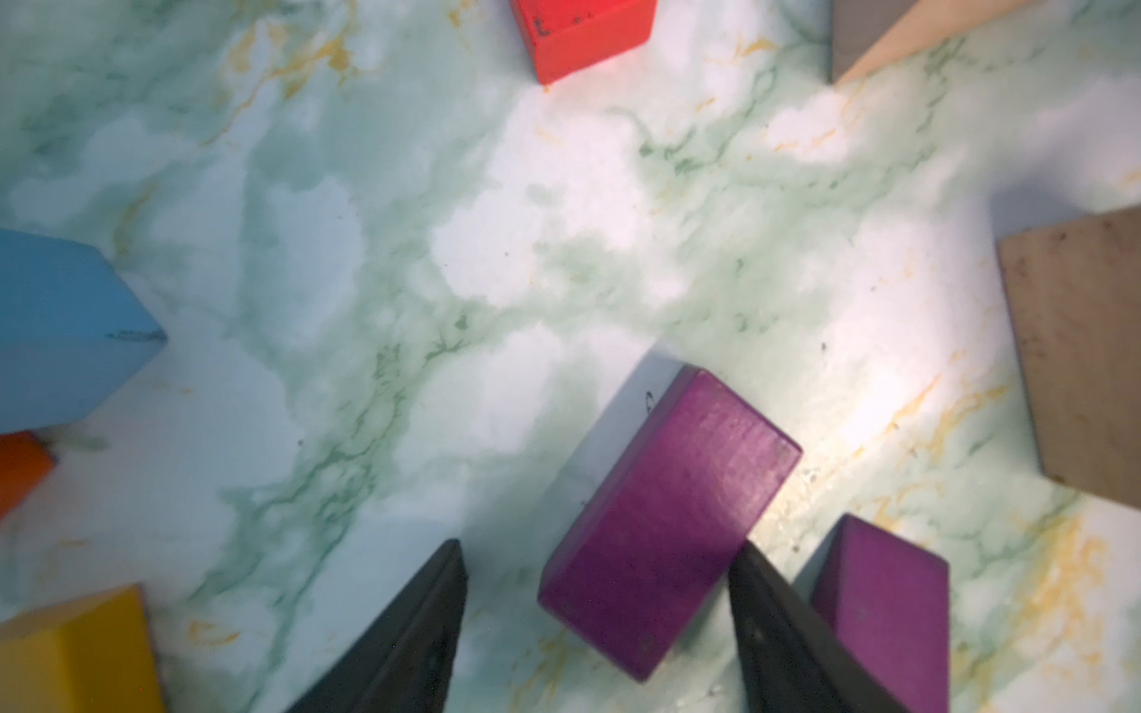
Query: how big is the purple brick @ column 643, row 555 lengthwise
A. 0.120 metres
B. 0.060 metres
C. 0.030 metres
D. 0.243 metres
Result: B. 0.060 metres
